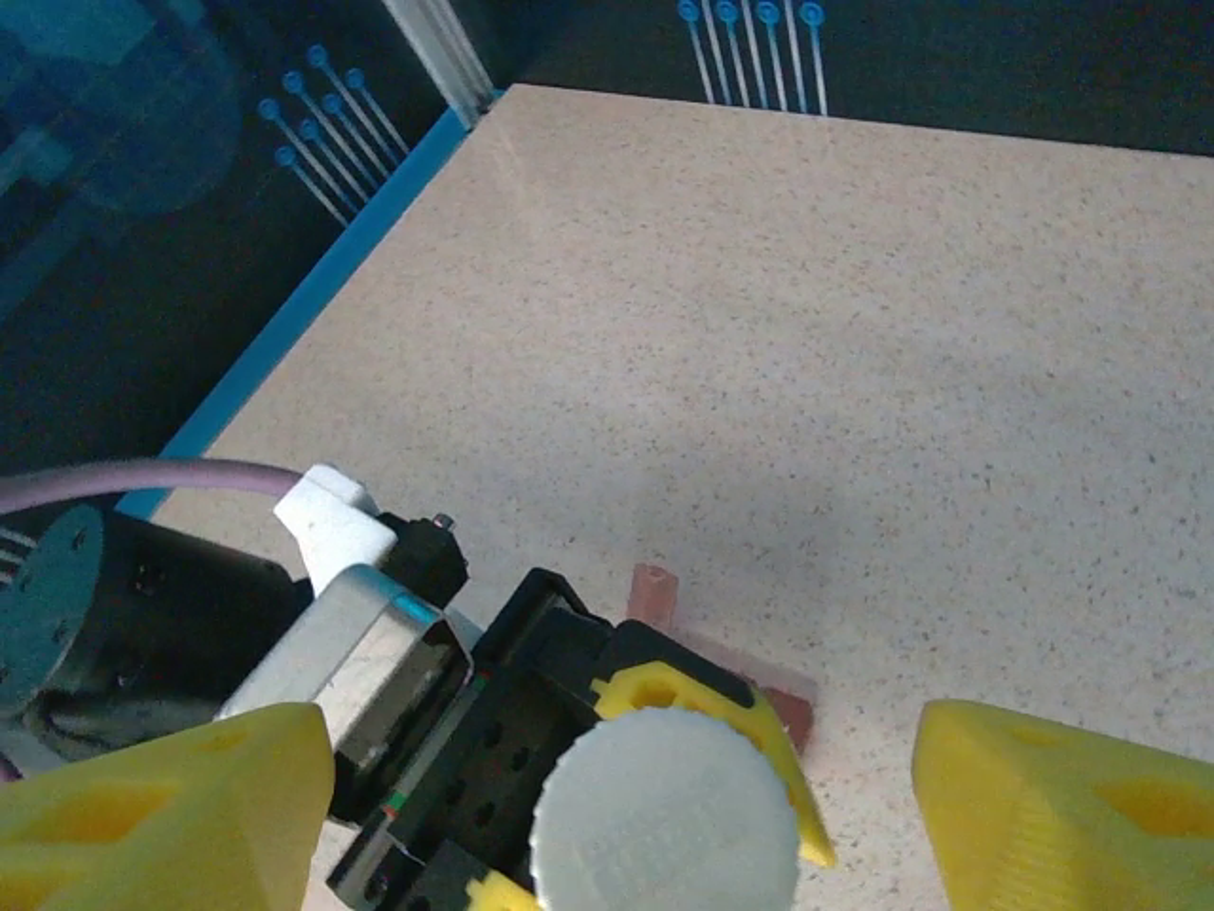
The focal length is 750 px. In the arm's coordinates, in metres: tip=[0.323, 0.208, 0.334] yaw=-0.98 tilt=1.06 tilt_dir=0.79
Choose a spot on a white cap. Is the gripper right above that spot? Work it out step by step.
White cap: at (664, 815)
Spot straight below the gripper: (673, 771)
Offset right in the picture ≈ -0.002 m
Offset up in the picture ≈ -0.006 m
Picture right, in the arm's axes = (cos(yaw), sin(yaw)) = (cos(-0.98), sin(-0.98)) = (0.557, -0.830)
Picture up, in the arm's axes = (-sin(yaw), cos(yaw)) = (0.830, 0.557)
Move = offset right · picture right + offset up · picture up = -0.002 · (0.557, -0.830) + (-0.006) · (0.830, 0.557) = (-0.006, -0.002) m
Target = tip + move = (0.323, 0.208) + (-0.006, -0.002) = (0.317, 0.206) m
Distance to move = √((-0.006)² + (-0.002)²) = 0.006 m
Lined up (within 0.02 m)? 0.006 < 0.02, so yes
